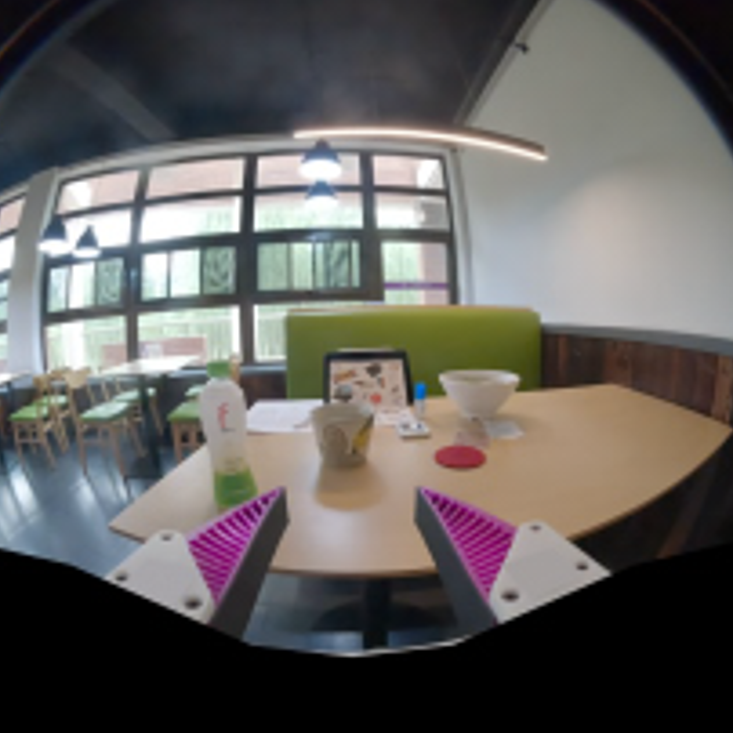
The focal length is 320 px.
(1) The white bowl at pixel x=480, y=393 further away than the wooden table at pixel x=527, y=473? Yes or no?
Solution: Yes.
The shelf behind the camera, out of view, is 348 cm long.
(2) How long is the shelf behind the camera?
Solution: 348 cm
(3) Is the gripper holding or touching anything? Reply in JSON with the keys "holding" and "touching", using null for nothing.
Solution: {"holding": null, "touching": null}
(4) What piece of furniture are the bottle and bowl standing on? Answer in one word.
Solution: Table
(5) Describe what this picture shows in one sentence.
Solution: An open two-fingered gripper faces a wooden table with a white and green bottle, a patterned cup, a white bowl and a red disc on it, in a room with a green bench seat, chairs and large windows.
